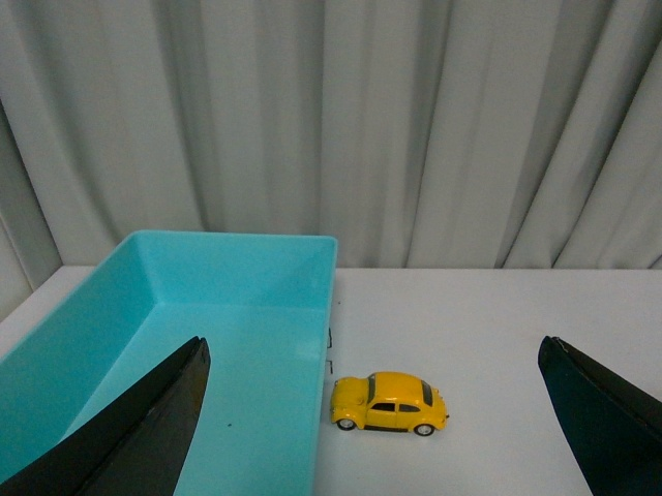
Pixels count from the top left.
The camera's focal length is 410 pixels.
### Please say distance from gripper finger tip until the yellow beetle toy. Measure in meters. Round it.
About 0.28 meters.

